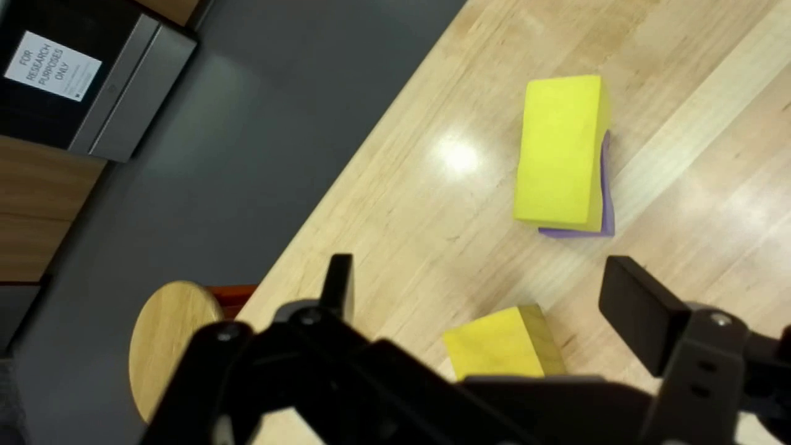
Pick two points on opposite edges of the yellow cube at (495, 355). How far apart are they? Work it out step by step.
Physical span ≈ 6.7 cm
Edge pixels: (454, 370), (552, 335)
Span in the image = √((552 - 454)² + (370 - 335)²) = 104 px
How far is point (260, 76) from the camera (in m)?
2.114
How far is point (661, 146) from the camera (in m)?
0.277
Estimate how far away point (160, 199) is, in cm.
241.0
